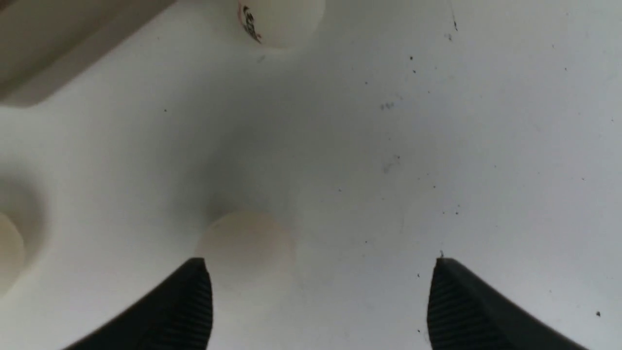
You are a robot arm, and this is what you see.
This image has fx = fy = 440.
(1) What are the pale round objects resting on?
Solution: They are resting on a flat, light grey-white surface.
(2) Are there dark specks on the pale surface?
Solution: Yes, small dark specks are scattered across the surface.
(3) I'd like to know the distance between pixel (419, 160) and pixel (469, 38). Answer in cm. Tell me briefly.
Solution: 7.7 centimeters
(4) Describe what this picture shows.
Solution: Three pale, ball-like objects, one with a dark printed mark, sit on a speckled whitish surface, with the edge of a brownish object at the top left and two black gripper fingers at the bottom.
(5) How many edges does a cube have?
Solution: Twelve edges
